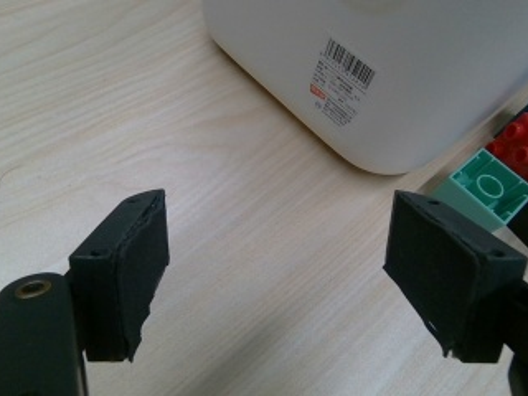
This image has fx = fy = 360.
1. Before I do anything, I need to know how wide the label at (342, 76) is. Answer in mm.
26 mm
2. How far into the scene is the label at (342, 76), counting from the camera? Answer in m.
0.150 m
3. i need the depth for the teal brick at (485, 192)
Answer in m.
0.168 m
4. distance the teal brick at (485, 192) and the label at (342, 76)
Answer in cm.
8.9 cm
